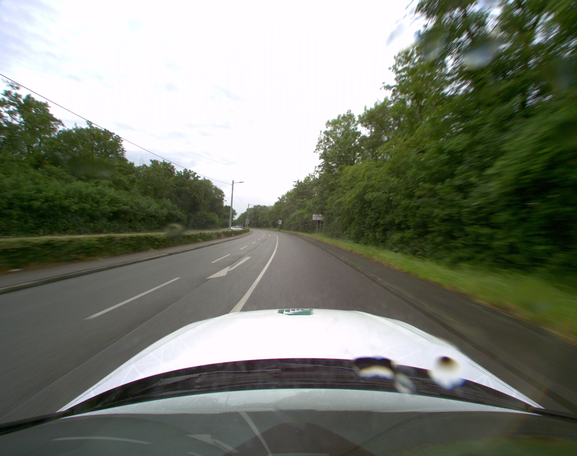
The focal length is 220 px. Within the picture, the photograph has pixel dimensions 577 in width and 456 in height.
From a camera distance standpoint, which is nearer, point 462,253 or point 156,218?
point 462,253

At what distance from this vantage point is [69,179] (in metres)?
31.9

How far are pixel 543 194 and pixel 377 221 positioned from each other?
8.43 metres

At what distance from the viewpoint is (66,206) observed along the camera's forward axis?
2345 cm

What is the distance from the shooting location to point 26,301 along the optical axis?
452 centimetres

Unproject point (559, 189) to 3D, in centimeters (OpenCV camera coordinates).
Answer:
(560, -77, 453)

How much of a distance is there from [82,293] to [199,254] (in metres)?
7.50

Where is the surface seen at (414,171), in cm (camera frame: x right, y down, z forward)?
(486, -218, 859)

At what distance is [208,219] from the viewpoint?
73.0 meters

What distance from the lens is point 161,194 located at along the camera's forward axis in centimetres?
5048

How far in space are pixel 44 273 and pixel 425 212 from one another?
12.9 meters

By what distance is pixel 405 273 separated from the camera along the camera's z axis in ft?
22.0

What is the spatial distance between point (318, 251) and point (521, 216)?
9683mm

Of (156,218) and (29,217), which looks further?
(156,218)

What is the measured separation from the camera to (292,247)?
17.5 metres

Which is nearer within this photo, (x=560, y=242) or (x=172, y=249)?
(x=560, y=242)

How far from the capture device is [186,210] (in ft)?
217

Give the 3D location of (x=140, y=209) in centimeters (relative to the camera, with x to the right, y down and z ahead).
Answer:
(-2515, -283, 3563)

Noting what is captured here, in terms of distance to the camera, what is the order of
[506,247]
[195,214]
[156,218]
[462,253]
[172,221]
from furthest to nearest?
[195,214] → [172,221] → [156,218] → [462,253] → [506,247]

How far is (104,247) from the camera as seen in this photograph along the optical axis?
9.68m

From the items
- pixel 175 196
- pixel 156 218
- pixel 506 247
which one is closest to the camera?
pixel 506 247

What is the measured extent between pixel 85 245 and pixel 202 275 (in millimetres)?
5615

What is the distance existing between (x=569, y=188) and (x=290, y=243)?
1880 centimetres
